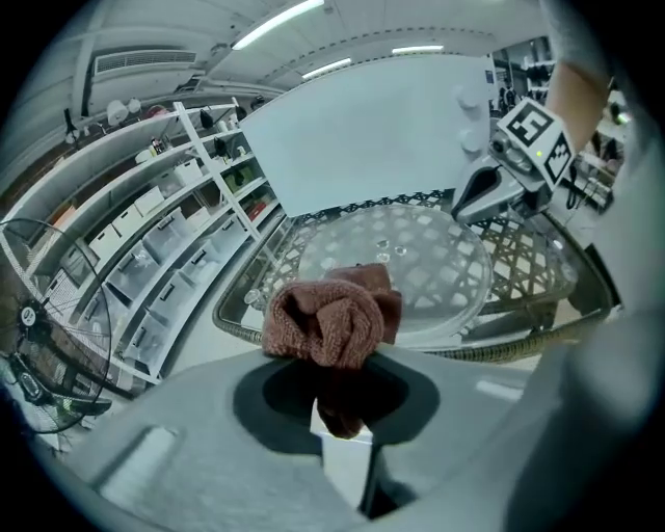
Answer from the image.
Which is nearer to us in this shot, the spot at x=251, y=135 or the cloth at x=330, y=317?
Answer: The nearer one is the cloth at x=330, y=317.
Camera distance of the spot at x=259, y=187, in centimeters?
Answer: Roughly 239.0cm.
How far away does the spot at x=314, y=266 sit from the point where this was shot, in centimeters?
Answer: Depth: 26.4cm.
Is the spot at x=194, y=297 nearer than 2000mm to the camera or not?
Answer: Yes
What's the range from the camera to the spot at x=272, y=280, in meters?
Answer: About 0.278m.
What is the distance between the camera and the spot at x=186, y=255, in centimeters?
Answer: Maybe 123.5cm.
